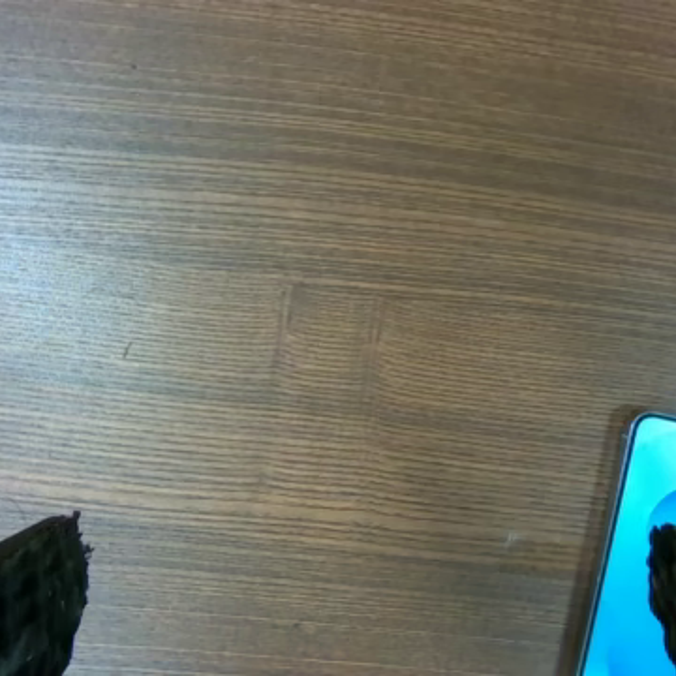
The lateral offset of the phone at (629, 579) from the gripper fingertips is 10 centimetres to the right.
For the fingertips to be even with the phone at (629, 579), the arm must advance 11 centimetres.
